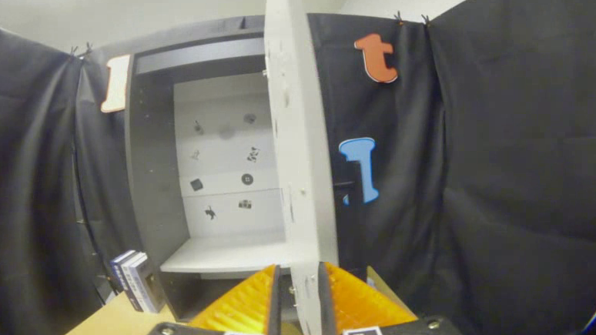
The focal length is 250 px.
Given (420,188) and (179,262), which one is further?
(420,188)

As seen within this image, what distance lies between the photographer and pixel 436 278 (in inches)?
41.07

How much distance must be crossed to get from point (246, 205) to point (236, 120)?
1.077 feet

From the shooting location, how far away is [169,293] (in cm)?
53.1

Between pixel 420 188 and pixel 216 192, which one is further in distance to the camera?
pixel 420 188

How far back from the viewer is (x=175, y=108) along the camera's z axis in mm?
793

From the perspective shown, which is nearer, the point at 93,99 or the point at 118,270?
the point at 118,270

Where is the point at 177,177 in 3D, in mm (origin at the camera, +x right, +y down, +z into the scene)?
(-400, 38, 772)

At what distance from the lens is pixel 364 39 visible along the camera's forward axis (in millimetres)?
949

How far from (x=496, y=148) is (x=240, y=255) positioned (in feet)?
3.159

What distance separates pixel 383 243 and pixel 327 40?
1023 mm

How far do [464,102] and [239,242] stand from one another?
105.3 centimetres

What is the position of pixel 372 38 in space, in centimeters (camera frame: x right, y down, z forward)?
(33.1, -66.1, 95.4)

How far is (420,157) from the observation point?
0.987 metres

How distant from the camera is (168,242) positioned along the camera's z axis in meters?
0.605

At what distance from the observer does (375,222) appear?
3.306 feet

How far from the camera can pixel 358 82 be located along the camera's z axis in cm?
95.7
